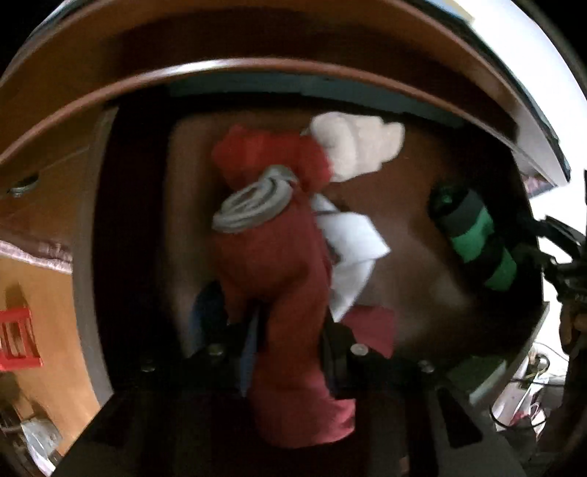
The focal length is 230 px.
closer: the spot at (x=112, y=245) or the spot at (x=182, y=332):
The spot at (x=112, y=245).
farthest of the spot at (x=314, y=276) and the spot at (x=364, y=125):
The spot at (x=364, y=125).
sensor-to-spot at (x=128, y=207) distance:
120 mm.
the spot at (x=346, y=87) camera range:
144 mm.
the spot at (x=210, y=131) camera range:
149 mm.
